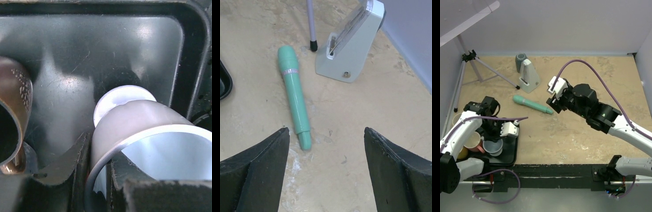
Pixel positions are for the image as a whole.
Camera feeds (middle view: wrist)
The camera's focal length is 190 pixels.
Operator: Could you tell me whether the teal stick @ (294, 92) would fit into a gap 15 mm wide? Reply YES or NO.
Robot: NO.
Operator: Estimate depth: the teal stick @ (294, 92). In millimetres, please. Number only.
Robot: 412
